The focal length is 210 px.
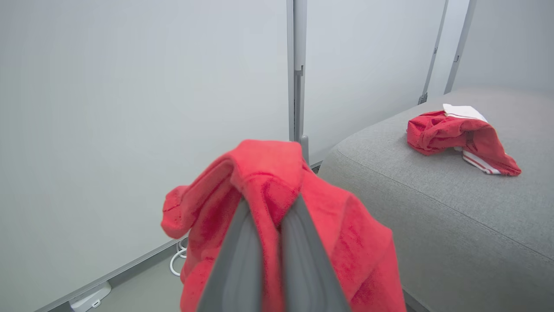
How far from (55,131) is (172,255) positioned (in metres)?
0.483

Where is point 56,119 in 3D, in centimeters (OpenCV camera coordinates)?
(-41.8, -5.5, 38.2)

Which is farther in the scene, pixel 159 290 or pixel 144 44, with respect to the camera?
pixel 159 290

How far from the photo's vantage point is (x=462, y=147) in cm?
40.9

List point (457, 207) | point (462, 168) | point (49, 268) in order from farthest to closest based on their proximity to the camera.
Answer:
point (49, 268), point (462, 168), point (457, 207)

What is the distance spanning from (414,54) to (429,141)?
99.5cm

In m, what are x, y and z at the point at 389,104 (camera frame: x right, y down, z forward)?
(0.631, -0.248, 1.176)

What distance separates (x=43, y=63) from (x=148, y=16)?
201 mm

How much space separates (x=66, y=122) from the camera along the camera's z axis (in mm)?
392

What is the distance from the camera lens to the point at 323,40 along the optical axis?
0.716m

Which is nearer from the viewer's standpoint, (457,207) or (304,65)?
(457,207)

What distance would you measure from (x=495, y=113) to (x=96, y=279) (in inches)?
46.99

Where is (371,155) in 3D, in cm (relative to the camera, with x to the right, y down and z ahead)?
(21.6, 1.5, 48.5)

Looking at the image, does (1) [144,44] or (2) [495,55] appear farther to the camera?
(2) [495,55]

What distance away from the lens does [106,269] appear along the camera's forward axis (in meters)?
0.540

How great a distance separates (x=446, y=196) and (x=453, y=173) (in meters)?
0.058

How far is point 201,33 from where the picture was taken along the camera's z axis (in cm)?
48.7

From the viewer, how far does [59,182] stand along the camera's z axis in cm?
41.7

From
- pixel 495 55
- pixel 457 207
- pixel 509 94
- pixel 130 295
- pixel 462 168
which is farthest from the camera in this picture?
pixel 495 55

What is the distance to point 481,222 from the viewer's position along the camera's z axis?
12.37 inches

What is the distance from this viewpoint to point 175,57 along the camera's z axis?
1.545 feet

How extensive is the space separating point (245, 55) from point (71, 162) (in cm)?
46.5

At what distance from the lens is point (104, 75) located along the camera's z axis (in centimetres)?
40.5
